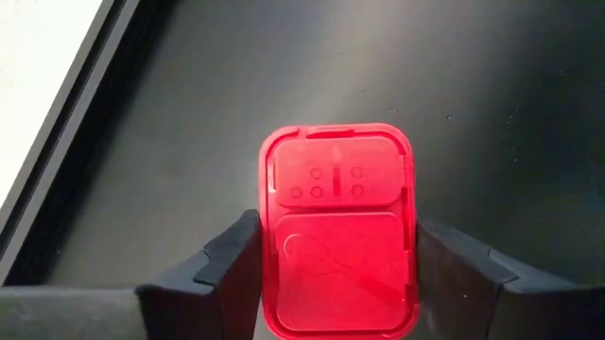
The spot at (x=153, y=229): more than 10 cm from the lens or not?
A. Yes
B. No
A
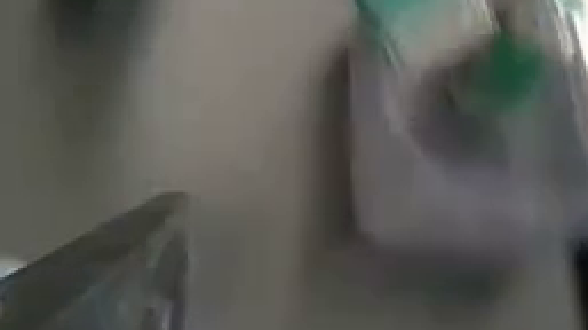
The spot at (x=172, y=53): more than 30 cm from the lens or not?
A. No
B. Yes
B
